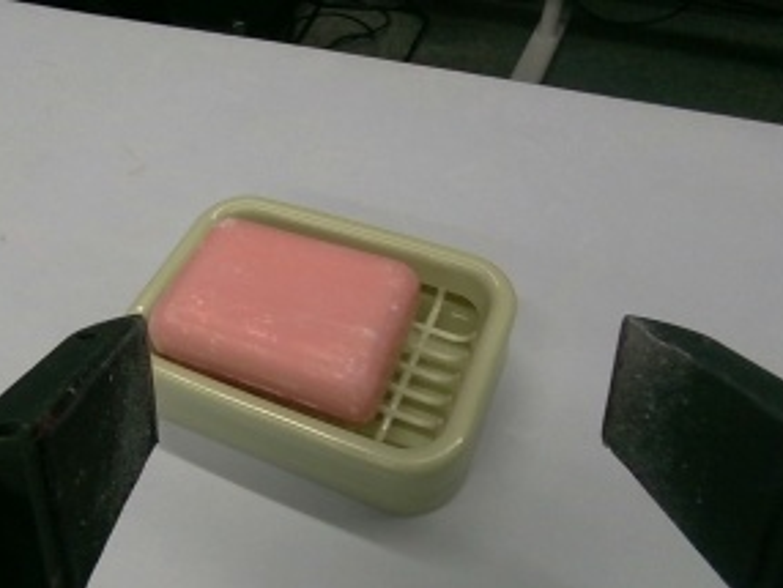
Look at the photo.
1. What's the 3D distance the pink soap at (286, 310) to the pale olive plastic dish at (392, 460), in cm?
roughly 5.5 centimeters
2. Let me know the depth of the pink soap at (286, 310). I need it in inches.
It's about 7.2 inches away.
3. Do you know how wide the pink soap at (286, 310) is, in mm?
I'd say 52 millimeters.
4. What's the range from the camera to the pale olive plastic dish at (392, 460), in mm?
About 167 millimeters.
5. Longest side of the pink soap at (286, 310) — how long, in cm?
Maybe 7.4 centimeters.
